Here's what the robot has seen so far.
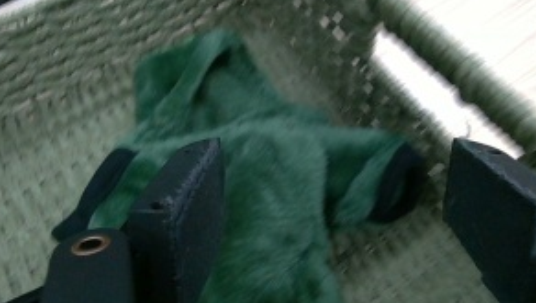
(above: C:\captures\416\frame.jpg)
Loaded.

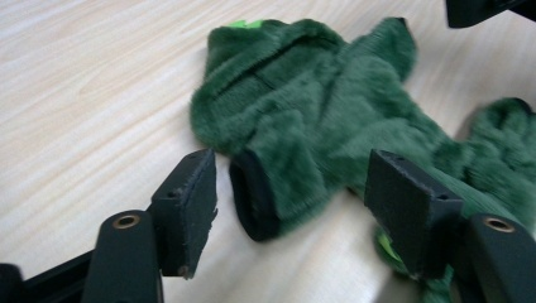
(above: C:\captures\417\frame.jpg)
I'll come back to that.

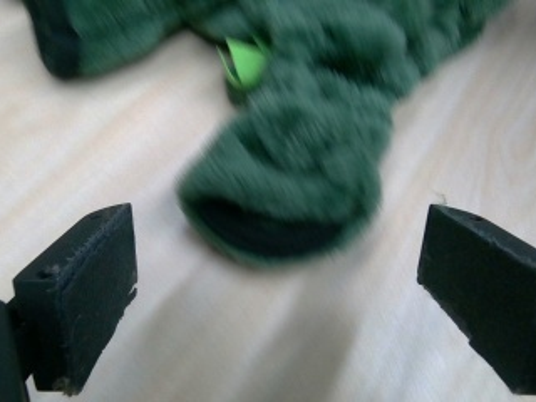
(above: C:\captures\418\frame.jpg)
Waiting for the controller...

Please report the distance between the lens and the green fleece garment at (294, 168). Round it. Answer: 5 inches
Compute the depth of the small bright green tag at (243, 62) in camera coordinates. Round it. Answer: 6 inches
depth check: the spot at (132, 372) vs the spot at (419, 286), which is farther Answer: The spot at (419, 286)
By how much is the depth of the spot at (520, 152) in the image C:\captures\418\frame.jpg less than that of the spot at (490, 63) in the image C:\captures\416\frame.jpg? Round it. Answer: 4 inches
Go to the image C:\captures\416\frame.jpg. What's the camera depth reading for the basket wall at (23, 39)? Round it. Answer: 10 inches
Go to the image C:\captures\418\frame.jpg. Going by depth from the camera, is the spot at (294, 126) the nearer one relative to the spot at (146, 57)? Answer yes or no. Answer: Yes
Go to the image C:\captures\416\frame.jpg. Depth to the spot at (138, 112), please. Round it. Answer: 10 inches
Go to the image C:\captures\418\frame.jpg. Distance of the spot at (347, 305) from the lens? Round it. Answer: 5 inches
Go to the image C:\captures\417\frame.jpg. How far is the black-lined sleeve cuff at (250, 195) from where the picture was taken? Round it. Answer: 6 inches
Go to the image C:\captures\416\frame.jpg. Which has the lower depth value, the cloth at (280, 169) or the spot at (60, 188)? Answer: The cloth at (280, 169)
